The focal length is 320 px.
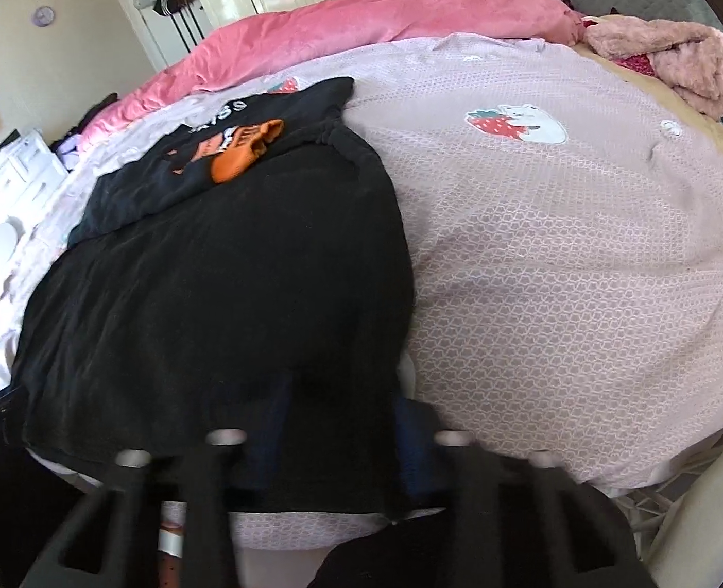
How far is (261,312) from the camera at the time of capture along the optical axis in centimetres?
14.6

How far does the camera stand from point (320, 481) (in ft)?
0.334

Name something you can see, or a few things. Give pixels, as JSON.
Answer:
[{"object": "fuzzy pink garment", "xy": [672, 63]}]

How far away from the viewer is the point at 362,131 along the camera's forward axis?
24.8 cm

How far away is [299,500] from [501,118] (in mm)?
310

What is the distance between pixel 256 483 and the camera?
0.060m

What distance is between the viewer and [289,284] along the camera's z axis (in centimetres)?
15.0

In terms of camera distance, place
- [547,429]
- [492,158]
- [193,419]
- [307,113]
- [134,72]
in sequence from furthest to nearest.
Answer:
[134,72] → [307,113] → [492,158] → [193,419] → [547,429]

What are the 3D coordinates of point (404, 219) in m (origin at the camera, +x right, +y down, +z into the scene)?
(0.023, -0.039, 0.162)

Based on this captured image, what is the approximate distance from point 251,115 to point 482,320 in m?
0.367

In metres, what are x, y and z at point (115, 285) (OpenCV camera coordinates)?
(-0.196, -0.008, 0.196)

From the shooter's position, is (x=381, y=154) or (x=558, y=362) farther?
(x=381, y=154)

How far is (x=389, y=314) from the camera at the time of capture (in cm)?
12.4

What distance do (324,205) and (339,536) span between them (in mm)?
175

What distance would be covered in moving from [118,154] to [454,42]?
0.666m

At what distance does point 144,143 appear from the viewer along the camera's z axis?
43.8 cm

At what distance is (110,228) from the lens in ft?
0.864
